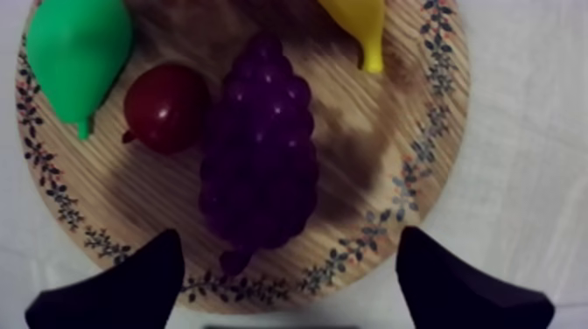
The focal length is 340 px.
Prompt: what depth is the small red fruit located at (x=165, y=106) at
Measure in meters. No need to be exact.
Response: 0.15

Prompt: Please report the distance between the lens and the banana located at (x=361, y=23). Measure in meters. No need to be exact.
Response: 0.17

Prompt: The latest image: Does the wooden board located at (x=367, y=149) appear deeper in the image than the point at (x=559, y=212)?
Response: no

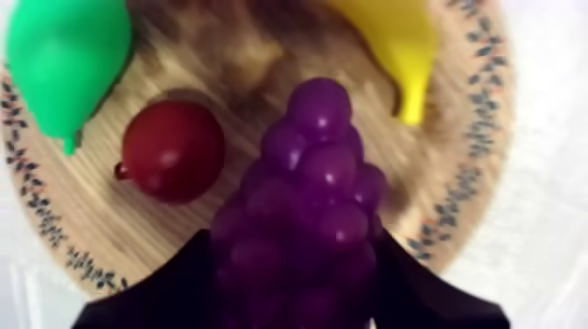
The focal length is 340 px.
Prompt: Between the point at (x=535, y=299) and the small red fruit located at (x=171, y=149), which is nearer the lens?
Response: small red fruit located at (x=171, y=149)

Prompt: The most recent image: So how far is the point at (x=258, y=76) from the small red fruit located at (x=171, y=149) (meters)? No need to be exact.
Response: 0.06

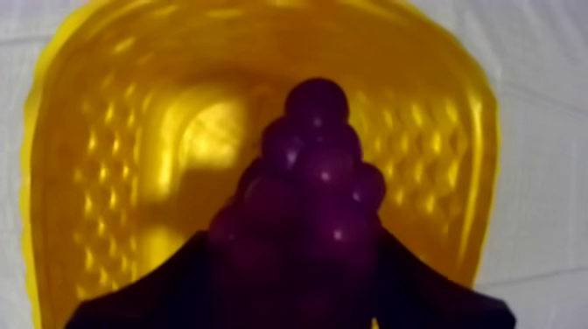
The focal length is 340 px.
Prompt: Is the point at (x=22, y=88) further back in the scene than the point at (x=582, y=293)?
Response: no

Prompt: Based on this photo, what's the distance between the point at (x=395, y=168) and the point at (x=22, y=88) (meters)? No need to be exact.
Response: 0.25

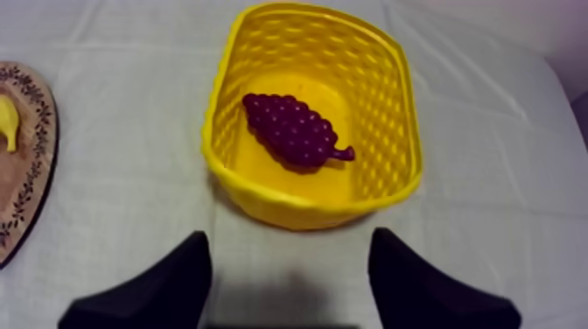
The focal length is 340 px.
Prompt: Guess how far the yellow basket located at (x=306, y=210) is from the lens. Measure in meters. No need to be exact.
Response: 0.24

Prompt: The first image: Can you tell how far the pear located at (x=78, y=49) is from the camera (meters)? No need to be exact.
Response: 0.14

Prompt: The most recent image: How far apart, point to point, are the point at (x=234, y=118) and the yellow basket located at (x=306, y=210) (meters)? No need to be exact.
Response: 0.16

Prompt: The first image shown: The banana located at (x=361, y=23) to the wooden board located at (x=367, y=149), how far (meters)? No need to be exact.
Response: 0.07

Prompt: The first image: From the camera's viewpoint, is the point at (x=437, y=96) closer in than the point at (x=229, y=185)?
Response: no

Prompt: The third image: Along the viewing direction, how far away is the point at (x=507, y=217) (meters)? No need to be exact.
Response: 0.24

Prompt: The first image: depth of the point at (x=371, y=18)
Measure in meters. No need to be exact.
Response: 0.16

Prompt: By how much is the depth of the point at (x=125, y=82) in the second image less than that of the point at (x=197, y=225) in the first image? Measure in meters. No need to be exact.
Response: 0.05

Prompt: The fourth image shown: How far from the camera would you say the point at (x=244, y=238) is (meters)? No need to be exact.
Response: 0.32

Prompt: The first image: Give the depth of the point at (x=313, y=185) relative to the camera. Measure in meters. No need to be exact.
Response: 0.17

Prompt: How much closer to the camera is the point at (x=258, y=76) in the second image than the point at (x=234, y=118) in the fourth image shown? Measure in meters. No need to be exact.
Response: 0.19

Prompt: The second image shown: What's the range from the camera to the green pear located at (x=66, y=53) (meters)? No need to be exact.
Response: 0.11

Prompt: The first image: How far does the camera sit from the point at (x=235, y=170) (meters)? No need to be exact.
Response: 0.16

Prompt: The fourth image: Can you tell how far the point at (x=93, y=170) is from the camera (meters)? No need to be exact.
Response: 0.31

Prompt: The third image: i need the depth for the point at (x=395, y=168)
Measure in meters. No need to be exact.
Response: 0.18

